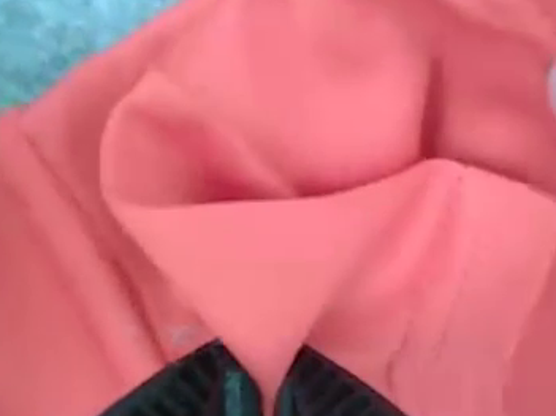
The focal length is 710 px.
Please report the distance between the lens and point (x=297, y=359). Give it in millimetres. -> 127 mm.
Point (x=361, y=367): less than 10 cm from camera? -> Nope.
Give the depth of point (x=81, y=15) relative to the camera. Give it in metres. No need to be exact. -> 0.12 m.
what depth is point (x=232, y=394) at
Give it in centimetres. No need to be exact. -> 12 cm.
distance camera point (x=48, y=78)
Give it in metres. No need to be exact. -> 0.13 m.
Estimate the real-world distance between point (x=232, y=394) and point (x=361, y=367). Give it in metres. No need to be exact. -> 0.03 m.
